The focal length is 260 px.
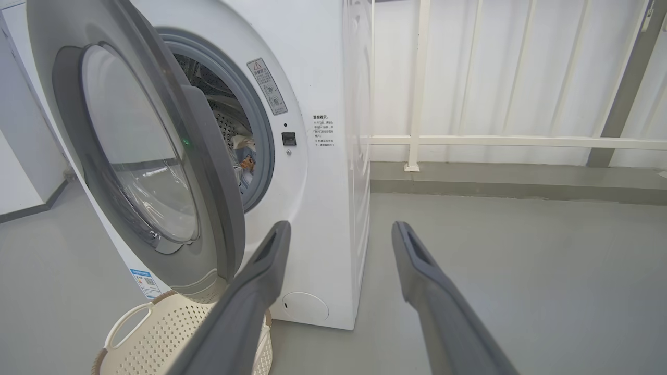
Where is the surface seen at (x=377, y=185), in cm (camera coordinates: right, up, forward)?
(19.8, -0.1, 108.6)

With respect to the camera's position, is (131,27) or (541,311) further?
(541,311)

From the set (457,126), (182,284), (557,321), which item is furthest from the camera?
(457,126)

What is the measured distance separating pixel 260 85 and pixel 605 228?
3.690ft

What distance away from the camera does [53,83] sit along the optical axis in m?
0.37

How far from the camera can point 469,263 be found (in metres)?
0.71

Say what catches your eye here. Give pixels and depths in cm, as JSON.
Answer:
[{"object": "clothes", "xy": [244, 156], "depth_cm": 56.6}]

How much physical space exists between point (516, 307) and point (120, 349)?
0.82 meters

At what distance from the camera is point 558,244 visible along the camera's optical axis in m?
0.75

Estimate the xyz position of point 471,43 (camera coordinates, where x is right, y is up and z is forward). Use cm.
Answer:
(50.9, 51.2, 90.6)

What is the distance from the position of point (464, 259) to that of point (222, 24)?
31.04 inches

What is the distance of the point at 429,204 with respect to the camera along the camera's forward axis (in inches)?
39.90

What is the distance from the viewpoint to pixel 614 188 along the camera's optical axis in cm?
90.9

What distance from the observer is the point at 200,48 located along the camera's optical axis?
34.9cm

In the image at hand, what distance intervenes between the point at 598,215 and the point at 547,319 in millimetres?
602

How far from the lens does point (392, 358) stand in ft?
1.64

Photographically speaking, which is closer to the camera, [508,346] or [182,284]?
[182,284]

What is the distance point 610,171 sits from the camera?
1022 millimetres
